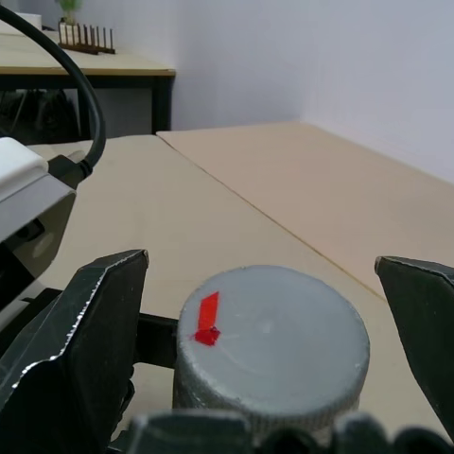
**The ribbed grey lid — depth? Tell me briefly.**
0.085m or so.

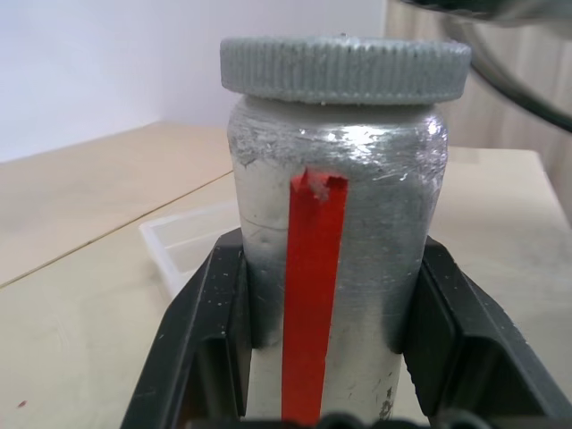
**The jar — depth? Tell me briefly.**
0.061m or so.

